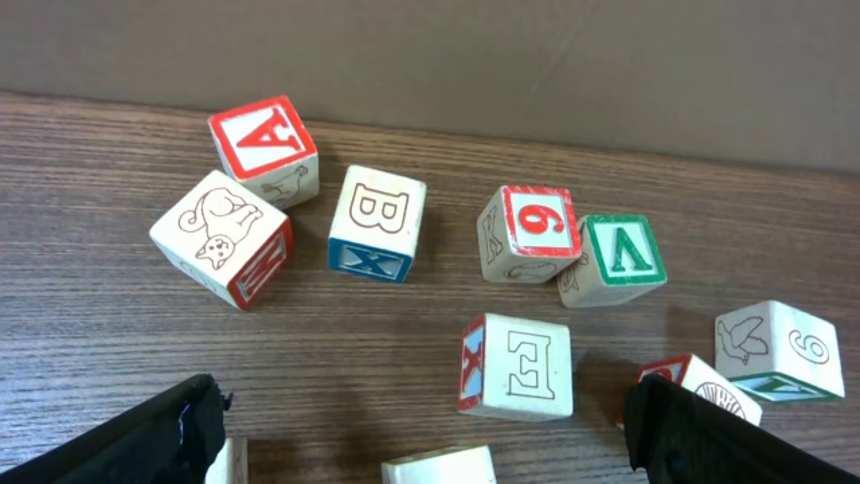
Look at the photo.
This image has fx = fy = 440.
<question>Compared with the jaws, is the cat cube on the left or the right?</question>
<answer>left</answer>
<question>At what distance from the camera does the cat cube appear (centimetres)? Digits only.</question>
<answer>13.8</answer>
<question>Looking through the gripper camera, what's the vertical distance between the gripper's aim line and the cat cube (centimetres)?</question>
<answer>up by 1.3</answer>
